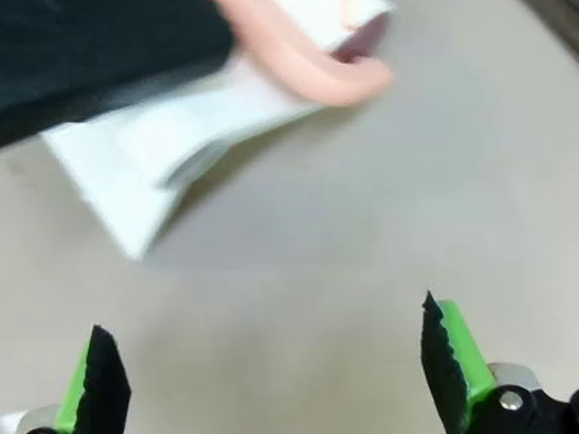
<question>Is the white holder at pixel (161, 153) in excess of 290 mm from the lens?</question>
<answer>no</answer>
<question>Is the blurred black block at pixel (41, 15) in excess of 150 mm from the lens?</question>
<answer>no</answer>
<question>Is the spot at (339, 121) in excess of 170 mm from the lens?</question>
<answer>yes</answer>
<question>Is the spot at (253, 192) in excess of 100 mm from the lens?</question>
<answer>yes</answer>
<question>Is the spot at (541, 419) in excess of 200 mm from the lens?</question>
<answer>no</answer>
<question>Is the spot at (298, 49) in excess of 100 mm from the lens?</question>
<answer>yes</answer>
